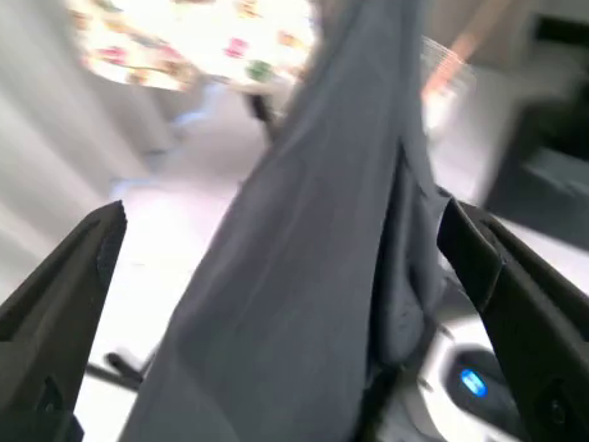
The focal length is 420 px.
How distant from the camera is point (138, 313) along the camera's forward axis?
1.300m

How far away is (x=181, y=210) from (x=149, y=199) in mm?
153

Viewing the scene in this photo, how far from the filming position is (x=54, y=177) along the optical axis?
130.3 centimetres

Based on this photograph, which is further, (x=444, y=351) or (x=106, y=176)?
(x=106, y=176)

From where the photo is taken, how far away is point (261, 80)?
2.827 ft

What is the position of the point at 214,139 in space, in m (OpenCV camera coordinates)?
(-0.323, -0.327, 1.643)

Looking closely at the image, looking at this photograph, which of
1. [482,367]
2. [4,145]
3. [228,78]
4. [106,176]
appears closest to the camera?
[482,367]

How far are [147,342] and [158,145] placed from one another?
76.5cm

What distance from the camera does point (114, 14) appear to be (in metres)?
0.723

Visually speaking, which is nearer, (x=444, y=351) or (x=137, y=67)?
(x=444, y=351)

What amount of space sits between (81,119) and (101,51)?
60.5 centimetres

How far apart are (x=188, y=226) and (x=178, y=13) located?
837 millimetres

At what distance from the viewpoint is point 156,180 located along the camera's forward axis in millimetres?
1575

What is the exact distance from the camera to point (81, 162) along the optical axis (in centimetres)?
136.2

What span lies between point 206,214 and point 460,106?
911 mm

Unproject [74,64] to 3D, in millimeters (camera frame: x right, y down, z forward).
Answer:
(-645, -461, 1156)

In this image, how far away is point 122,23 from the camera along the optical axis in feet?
2.444

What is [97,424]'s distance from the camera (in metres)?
1.129

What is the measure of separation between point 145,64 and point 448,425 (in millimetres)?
818

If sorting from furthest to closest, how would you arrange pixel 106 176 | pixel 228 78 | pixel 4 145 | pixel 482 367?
pixel 106 176 → pixel 4 145 → pixel 228 78 → pixel 482 367

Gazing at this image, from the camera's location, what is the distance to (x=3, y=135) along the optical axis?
3.630 feet

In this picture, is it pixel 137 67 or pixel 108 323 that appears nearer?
pixel 137 67

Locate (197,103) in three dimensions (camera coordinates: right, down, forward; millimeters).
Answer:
(-410, -496, 1722)
